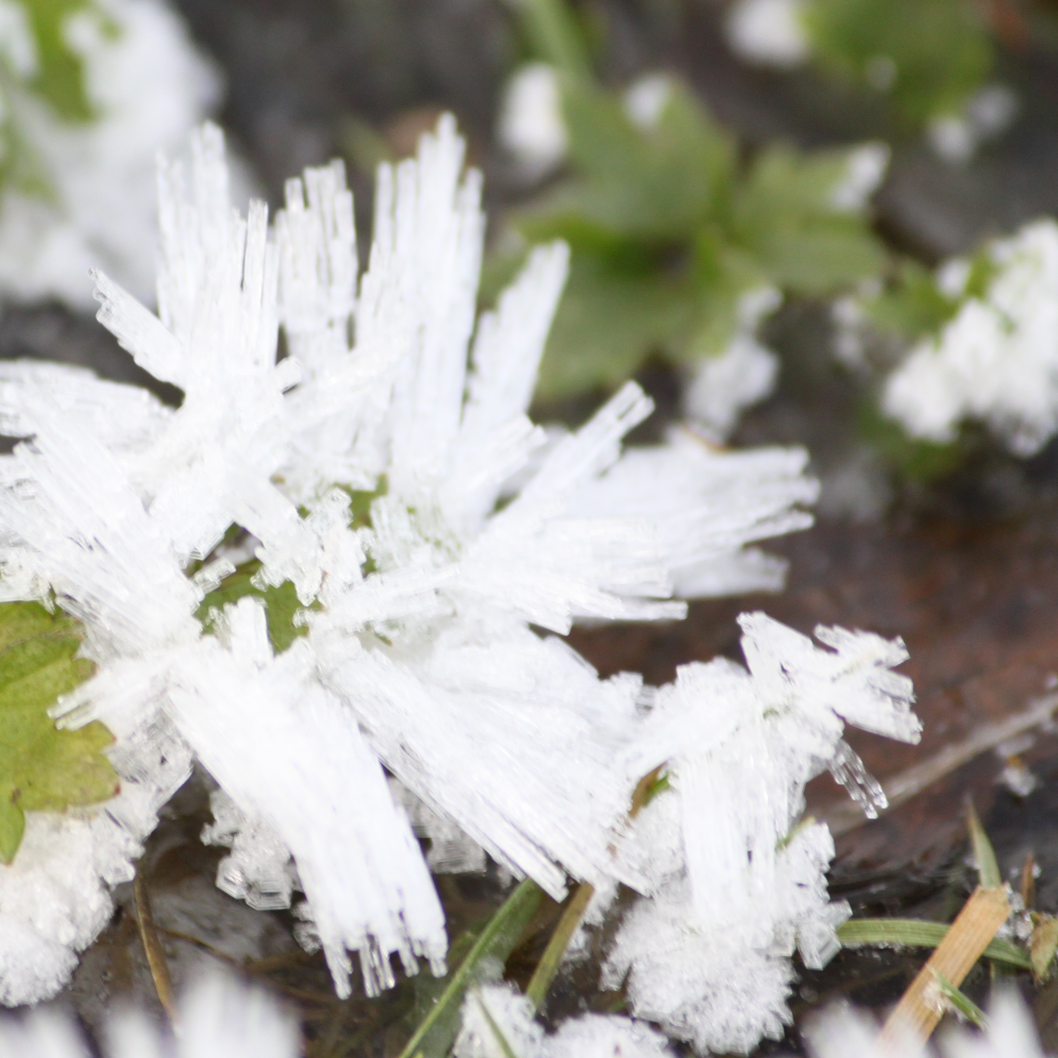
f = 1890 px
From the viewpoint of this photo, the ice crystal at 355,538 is 10.0cm away.
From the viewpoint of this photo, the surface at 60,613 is 10.1cm away.
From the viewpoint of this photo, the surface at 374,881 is 9.4cm away.
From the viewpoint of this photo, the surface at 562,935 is 10.4cm away.
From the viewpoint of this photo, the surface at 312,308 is 10.7cm away.
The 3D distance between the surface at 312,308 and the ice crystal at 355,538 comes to 1.5cm.
